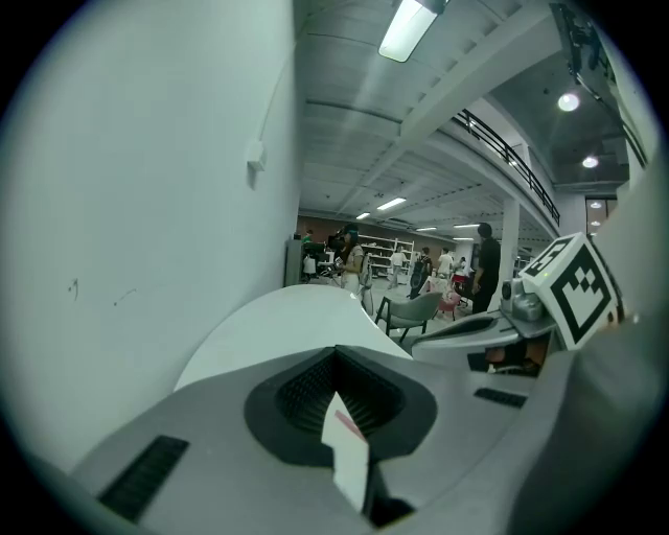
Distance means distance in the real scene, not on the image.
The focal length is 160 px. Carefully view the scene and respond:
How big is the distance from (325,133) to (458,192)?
123.00 inches

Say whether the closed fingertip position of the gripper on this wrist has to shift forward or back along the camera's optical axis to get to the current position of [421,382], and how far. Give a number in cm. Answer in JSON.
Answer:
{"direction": "back", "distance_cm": 5.8}

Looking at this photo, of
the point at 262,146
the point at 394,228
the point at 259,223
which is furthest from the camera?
the point at 394,228

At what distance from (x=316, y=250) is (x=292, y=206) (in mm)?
2547

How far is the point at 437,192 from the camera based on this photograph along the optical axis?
3.190 m

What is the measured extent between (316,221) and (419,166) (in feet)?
11.252

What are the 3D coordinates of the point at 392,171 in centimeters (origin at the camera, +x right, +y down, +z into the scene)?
(116.8, -192.8, 268.7)

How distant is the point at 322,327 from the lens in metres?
0.512

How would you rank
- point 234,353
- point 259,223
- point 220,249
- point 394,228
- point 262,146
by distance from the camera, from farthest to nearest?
point 394,228 > point 259,223 > point 262,146 > point 220,249 > point 234,353

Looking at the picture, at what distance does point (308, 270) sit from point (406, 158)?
2410mm

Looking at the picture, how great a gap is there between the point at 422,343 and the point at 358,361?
10.1 centimetres

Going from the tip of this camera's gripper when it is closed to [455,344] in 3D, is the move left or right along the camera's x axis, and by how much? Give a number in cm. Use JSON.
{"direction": "right", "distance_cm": 9.9}

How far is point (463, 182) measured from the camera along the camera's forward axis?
2384 millimetres

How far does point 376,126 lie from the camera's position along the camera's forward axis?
1.383 meters

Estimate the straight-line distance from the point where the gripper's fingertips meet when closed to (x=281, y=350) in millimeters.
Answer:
327

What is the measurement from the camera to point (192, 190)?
24.7 cm

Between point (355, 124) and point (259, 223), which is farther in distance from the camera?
point (355, 124)

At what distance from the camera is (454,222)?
437.7 centimetres

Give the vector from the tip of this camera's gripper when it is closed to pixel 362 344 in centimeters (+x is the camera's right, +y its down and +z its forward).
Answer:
(8.0, 16.6, 32.9)

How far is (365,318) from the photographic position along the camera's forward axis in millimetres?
627

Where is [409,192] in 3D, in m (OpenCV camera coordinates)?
(1.923, -1.955, 3.514)

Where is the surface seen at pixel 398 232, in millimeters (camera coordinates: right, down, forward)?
(2228, -1281, 5024)

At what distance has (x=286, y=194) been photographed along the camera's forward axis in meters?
1.271

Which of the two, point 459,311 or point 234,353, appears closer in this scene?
point 234,353

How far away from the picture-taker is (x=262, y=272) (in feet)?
2.848

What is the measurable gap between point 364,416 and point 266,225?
2.993ft

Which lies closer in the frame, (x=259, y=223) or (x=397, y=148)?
(x=259, y=223)
